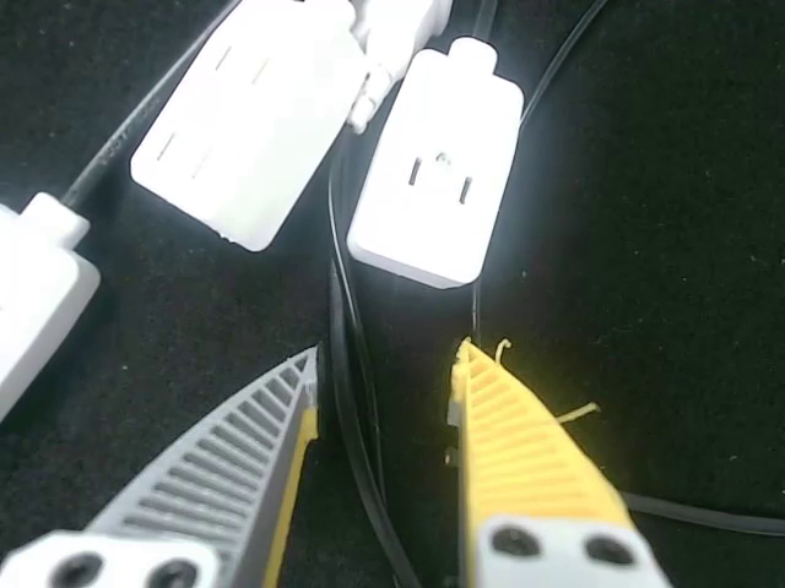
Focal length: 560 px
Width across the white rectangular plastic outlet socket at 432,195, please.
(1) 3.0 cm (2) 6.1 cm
1
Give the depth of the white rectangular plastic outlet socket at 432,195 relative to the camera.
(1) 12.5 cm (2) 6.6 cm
1
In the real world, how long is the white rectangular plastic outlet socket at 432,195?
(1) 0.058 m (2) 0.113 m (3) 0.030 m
1
